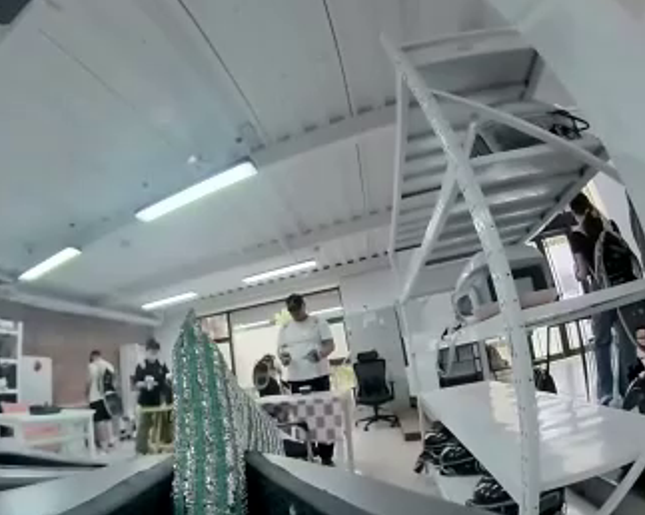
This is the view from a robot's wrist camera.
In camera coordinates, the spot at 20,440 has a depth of 1.21 metres.
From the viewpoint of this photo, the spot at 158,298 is 4.52 metres away.
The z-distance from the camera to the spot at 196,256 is 4.50 metres.
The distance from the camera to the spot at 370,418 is 4.56 metres.
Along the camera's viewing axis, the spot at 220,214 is 3.67 metres out.
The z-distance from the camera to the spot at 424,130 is 1.44 metres.
